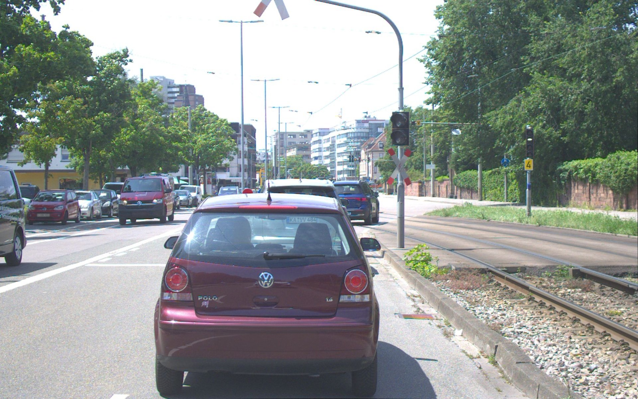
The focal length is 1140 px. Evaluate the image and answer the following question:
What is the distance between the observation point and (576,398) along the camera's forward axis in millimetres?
7653

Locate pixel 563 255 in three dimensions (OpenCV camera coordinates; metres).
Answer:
(4.81, 1.17, 22.19)

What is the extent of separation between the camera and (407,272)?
20.2 m

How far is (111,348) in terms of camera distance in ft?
35.0

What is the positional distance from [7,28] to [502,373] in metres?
38.9

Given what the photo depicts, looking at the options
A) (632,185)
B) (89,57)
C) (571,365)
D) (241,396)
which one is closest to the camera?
(241,396)

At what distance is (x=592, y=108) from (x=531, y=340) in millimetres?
53086

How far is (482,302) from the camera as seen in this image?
1439 cm

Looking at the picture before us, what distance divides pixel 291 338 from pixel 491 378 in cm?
265

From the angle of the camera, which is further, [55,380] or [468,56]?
[468,56]

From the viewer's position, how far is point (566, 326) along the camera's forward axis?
12.5 meters

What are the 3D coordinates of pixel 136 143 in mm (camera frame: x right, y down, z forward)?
(-12191, -3489, 77042)

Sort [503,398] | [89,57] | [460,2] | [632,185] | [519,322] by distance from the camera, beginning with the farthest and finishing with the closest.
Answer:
[460,2] > [632,185] > [89,57] > [519,322] > [503,398]

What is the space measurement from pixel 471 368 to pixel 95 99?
5928 cm

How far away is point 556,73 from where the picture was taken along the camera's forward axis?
62.5m

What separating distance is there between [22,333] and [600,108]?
5268cm

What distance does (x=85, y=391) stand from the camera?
8.42 metres

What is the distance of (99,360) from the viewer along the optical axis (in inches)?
398

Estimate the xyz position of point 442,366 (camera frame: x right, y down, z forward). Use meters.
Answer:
(1.09, 1.48, 9.91)

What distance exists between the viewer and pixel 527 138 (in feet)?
209

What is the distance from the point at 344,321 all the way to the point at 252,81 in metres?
53.2

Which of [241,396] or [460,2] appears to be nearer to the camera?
[241,396]

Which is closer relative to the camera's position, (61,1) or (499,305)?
(499,305)
